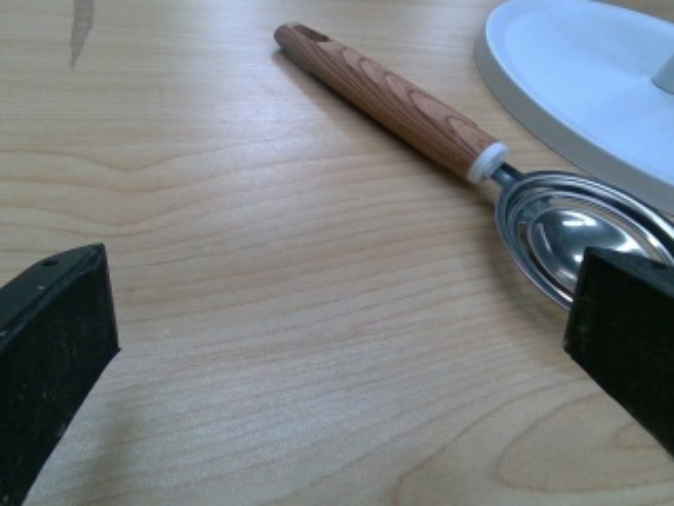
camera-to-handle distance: 0.177 m.
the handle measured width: 0.019 m.
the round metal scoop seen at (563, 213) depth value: 0.162 m.
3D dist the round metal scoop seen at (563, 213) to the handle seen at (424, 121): 0.061 m.
